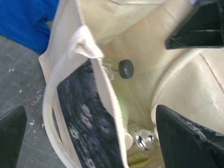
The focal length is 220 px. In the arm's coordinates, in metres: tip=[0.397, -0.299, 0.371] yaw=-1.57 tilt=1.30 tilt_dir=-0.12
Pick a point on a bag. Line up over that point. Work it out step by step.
Bag: pixel (135, 16)
Spot straight below the gripper: (25, 151)
Gap right in the image ≈ 0.122 m
Gap up in the image ≈ 0.189 m
Image right, in the arm's axes = (cos(yaw), sin(yaw)) = (cos(-1.57), sin(-1.57)) = (0.001, -1.000)
Image up, in the arm's axes = (-sin(yaw), cos(yaw)) = (1.000, 0.001)
Move = gap right * image right + gap up * image up = 0.122 * (0.001, -1.000) + 0.189 * (1.000, 0.001) = (0.189, -0.122) m
Target = tip + move = (0.397, -0.299) + (0.189, -0.122) = (0.586, -0.421) m
Length of the move = sqrt(0.189^2 + (-0.122)^2) = 0.225 m
Lined up already (within 0.02 m)? 0.225 >= 0.02, so no
